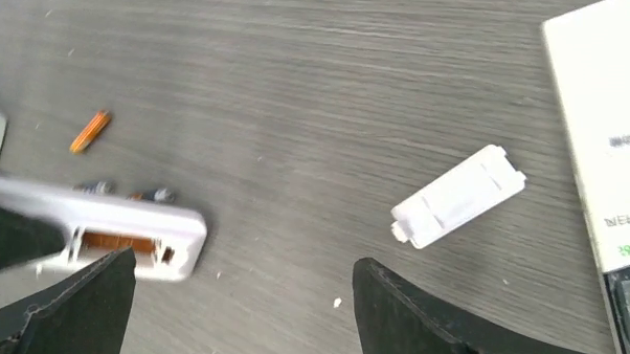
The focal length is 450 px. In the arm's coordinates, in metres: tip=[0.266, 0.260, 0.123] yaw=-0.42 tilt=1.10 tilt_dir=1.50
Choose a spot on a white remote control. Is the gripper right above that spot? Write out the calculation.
White remote control: at (622, 142)
Going straight down, the gripper lands at: (359, 264)
Offset right in the image ~ 0.109 m
Offset up in the image ~ 0.044 m
Image right, in the arm's axes = (cos(yaw), sin(yaw)) = (cos(-0.42), sin(-0.42)) = (0.913, -0.408)
Image up, in the arm's axes = (-sin(yaw), cos(yaw)) = (0.408, 0.913)
Move = offset right * image right + offset up * image up = 0.109 * (0.913, -0.408) + 0.044 * (0.408, 0.913) = (0.117, -0.004) m
Target = tip + move = (0.266, 0.260) + (0.117, -0.004) = (0.383, 0.256) m
Length of the move = sqrt(0.117**2 + (-0.004)**2) = 0.117 m
Lined up (within 0.02 m)? 0.117 >= 0.02, so no
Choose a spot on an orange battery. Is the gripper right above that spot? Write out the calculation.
Orange battery: at (102, 119)
Going straight down, the gripper lands at: (359, 264)
Offset right in the image ~ -0.195 m
Offset up in the image ~ 0.109 m
Image right, in the arm's axes = (cos(yaw), sin(yaw)) = (cos(-0.42), sin(-0.42)) = (0.913, -0.408)
Image up, in the arm's axes = (-sin(yaw), cos(yaw)) = (0.408, 0.913)
Move = offset right * image right + offset up * image up = -0.195 * (0.913, -0.408) + 0.109 * (0.408, 0.913) = (-0.134, 0.179) m
Target = tip + move = (0.266, 0.260) + (-0.134, 0.179) = (0.132, 0.439) m
Length of the move = sqrt((-0.134)**2 + 0.179**2) = 0.224 m
Lined up (within 0.02 m)? 0.224 >= 0.02, so no
